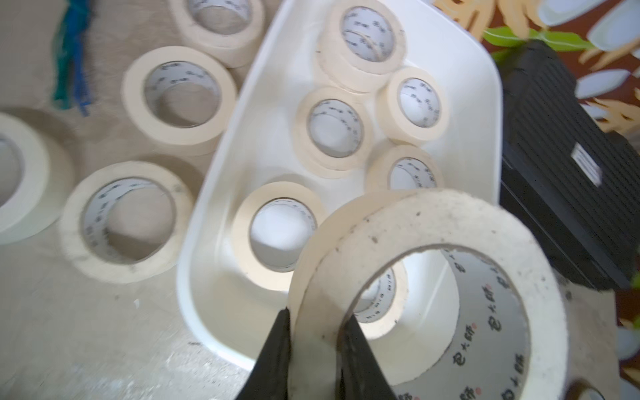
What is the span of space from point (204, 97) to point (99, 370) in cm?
30.5

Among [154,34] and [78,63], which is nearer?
[78,63]

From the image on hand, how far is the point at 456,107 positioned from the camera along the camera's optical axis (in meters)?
0.392

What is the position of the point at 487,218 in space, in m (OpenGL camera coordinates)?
(0.063, -0.008, -0.083)

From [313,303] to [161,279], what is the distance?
253 millimetres

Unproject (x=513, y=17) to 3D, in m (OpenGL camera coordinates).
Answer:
(0.370, 0.316, -0.422)

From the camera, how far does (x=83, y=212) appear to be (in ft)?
0.701

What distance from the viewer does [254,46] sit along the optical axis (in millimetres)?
307

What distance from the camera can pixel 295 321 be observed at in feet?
0.243

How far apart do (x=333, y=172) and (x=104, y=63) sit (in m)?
0.308

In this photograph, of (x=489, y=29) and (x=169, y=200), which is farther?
(x=489, y=29)

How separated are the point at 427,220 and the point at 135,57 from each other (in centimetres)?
38.2

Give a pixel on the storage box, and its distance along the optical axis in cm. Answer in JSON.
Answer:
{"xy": [270, 104], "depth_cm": 30.3}

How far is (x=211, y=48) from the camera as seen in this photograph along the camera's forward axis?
0.923 ft

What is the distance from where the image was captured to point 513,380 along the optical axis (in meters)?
0.091

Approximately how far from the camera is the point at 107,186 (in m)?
0.223

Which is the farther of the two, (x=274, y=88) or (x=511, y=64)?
(x=511, y=64)

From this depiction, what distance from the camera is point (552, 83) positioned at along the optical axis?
40.4 cm
